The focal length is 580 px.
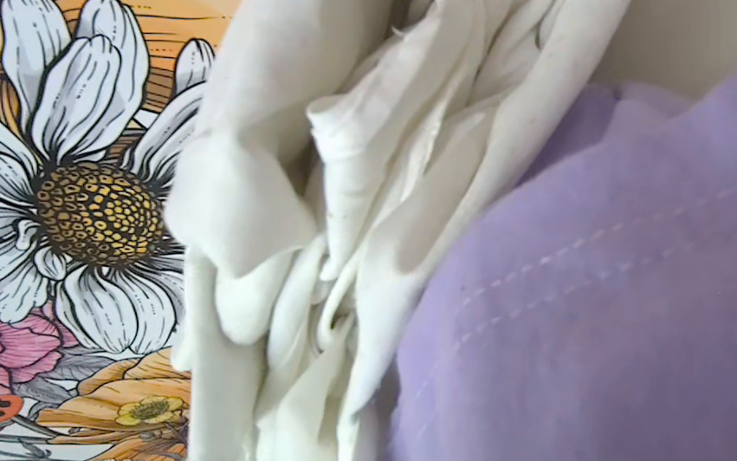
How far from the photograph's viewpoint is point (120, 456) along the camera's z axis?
29.99 inches

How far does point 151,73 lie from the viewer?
40.1 cm

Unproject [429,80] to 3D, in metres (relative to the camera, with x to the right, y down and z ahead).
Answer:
(0.017, -0.037, 0.153)

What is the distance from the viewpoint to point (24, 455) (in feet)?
2.352

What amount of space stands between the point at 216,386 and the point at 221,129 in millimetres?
75

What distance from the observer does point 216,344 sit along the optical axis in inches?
7.48

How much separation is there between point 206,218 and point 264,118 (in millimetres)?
27

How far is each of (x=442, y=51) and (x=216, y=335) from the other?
0.103 meters

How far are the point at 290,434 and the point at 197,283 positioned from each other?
52mm

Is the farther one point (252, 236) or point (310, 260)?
point (310, 260)

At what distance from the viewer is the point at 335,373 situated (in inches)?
7.57

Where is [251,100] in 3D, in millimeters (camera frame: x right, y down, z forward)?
(-26, -30, 153)

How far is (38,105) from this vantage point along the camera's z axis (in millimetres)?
410

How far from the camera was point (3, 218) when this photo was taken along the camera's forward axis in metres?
0.471

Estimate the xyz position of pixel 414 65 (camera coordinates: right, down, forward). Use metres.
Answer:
(0.013, -0.040, 0.150)

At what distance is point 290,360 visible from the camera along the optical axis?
0.646ft

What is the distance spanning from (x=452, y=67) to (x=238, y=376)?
10.8 centimetres

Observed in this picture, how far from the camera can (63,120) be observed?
16.47 inches

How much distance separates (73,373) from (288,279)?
51.1cm
